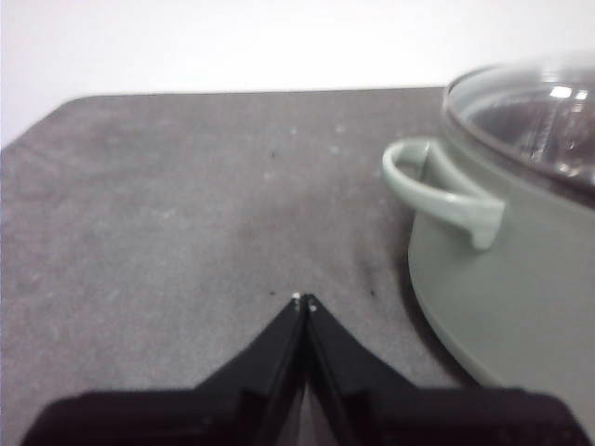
Prompt: Give the pixel coordinates of the pot.
Response: (502, 269)

Prompt: Where in the image can you see the yellowish fruit?
Response: Not in frame

Prompt: Nearer to camera: point (152, 82), or point (566, 222)?
Response: Point (566, 222)

Prompt: Quick one: depth of point (245, 299)? Give it in centimeters. Roughly is fine. Spell it out.
Response: Thirty-one centimetres

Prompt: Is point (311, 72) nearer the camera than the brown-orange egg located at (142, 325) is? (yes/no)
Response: Not visible

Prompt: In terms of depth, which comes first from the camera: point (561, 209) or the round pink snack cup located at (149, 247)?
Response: Not visible

